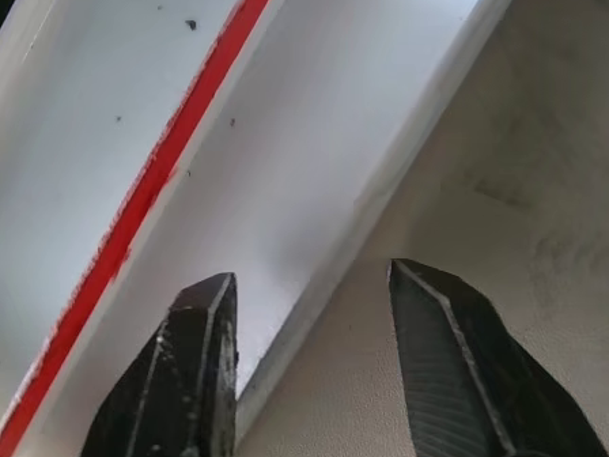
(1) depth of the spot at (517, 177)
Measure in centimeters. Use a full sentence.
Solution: The distance between the lens and the spot at (517, 177) is 10.5cm.
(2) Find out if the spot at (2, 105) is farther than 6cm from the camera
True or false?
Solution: True.
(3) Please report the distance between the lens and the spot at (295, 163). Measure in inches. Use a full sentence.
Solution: The spot at (295, 163) is at a depth of 4.3in.
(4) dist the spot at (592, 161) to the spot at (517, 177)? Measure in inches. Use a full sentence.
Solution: The straight-line distance between the spot at (592, 161) and the spot at (517, 177) is 0.5in.
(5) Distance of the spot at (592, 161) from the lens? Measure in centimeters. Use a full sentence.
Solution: Seen from the camera, the spot at (592, 161) lies at a depth of 10.4cm.
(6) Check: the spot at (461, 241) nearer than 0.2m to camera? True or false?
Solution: True.
